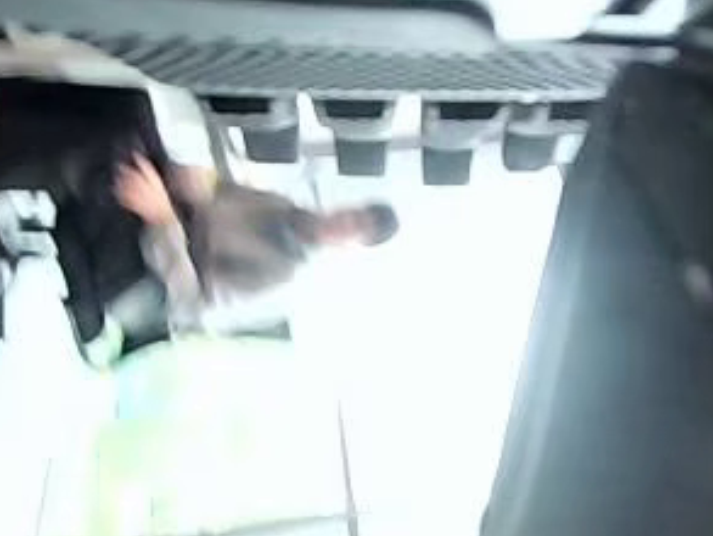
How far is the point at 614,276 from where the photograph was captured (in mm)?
61

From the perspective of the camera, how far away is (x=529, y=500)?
0.065m

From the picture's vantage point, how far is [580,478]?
2.43 inches

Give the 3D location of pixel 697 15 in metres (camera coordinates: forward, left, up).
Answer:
(0.054, -0.027, 0.020)

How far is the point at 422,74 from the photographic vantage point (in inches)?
2.74

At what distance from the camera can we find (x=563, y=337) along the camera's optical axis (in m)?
0.064

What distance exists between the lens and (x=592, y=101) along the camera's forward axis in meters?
0.079

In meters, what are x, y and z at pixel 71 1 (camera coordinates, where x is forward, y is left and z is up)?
(0.058, 0.022, 0.021)

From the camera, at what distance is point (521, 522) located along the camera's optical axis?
66 millimetres

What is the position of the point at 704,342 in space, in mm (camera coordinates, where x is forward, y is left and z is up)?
(53, -26, -6)

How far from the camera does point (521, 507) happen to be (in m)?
0.066

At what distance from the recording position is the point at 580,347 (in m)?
0.062
